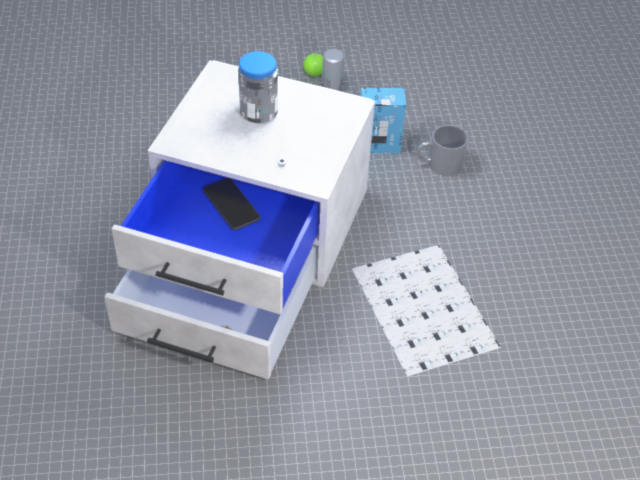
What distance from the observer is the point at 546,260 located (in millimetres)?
2162

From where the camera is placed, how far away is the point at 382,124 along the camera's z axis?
7.567 feet

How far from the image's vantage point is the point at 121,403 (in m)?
1.885

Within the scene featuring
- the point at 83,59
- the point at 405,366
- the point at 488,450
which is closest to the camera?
the point at 488,450

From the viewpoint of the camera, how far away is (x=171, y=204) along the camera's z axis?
6.698ft

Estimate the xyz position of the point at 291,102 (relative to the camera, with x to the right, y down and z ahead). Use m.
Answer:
(-0.061, -0.293, 2.078)

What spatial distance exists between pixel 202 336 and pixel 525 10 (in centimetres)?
148.4

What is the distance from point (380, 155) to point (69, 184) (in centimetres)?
74.1

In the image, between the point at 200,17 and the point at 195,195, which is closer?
the point at 195,195

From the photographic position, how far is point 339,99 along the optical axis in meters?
2.089

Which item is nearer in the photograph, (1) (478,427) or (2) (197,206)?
(1) (478,427)

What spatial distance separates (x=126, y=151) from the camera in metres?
2.355

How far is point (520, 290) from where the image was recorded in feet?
6.899

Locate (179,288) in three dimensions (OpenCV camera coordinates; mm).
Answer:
(-296, 102, 2057)

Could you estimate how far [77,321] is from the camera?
2013 mm

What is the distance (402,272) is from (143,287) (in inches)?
21.90

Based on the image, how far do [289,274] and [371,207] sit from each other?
1.518 feet
